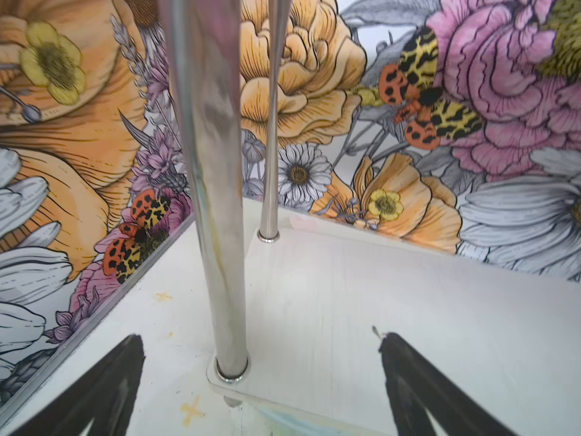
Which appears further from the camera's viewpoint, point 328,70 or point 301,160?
point 301,160

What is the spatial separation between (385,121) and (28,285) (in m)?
0.505

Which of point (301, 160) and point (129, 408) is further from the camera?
point (301, 160)

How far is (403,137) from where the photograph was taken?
0.405 meters

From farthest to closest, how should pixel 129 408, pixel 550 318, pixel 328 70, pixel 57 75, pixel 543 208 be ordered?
pixel 543 208 > pixel 328 70 > pixel 550 318 > pixel 57 75 > pixel 129 408

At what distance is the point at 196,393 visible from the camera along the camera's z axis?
9.67 inches

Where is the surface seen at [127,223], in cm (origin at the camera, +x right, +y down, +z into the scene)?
(-24.9, 0.7, 34.7)

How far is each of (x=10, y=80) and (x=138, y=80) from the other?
0.142 meters

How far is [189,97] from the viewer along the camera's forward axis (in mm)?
73

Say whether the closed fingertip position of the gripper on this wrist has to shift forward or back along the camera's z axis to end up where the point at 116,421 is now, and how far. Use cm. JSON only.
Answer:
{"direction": "back", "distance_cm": 1.9}

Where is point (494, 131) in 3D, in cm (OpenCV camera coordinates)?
(27.8, -11.3, 37.0)

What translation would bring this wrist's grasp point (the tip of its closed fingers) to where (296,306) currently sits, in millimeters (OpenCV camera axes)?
(16, 37, 165)

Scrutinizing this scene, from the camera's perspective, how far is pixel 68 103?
9.01 inches

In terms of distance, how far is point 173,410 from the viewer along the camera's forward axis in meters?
0.232

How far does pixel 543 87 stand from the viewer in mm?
333

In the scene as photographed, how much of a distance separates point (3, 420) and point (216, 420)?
213 mm

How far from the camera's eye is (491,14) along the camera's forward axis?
12.17 inches

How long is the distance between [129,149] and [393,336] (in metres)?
0.370

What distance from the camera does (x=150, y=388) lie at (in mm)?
241

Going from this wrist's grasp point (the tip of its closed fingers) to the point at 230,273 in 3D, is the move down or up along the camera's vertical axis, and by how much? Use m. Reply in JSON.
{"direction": "up", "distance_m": 0.020}

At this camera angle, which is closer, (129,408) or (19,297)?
(129,408)

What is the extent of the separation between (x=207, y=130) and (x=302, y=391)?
204 mm

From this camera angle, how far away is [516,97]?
1.131 ft

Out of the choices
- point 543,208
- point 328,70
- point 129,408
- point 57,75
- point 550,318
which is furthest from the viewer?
point 543,208

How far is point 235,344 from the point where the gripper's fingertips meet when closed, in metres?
0.093

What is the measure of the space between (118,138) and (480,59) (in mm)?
474

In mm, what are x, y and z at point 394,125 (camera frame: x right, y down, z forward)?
(159, -135, 398)
